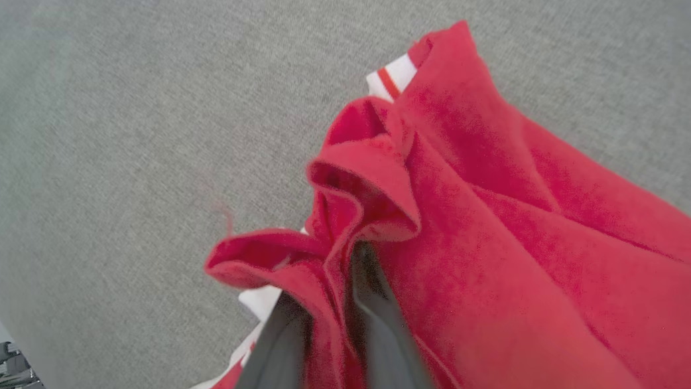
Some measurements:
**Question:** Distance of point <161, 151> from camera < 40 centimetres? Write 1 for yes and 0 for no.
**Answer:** 1

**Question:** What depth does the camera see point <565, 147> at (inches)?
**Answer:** About 4.3 inches from the camera.

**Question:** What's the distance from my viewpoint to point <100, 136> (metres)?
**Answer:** Roughly 0.160 metres from the viewpoint.

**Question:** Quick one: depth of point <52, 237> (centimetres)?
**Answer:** It's 16.0 centimetres away.

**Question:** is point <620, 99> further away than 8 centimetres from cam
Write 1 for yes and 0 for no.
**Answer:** 1

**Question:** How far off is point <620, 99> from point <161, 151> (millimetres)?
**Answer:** Approximately 189 millimetres.

